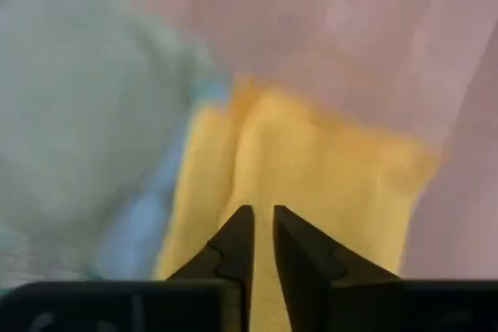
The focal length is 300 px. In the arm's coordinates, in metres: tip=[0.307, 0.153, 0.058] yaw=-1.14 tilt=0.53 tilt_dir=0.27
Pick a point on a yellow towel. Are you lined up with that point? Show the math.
Yellow towel: pixel (308, 194)
Where the gripper would land: (245, 221)
Gap right in the image: about 0.029 m
Gap up in the image: about 0.013 m
Image right, in the arm's axes = (cos(yaw), sin(yaw)) = (cos(-1.14), sin(-1.14)) = (0.418, -0.909)
Image up, in the arm's axes = (-sin(yaw), cos(yaw)) = (0.909, 0.418)
Move = gap right * image right + gap up * image up = 0.029 * (0.418, -0.909) + 0.013 * (0.909, 0.418) = (0.024, -0.021) m
Goal = tip + move = (0.307, 0.153) + (0.024, -0.021) = (0.331, 0.132) m
Length of the move = sqrt(0.024^2 + (-0.021)^2) = 0.032 m
Lined up (within 0.02 m)? 0.032 >= 0.02, so no
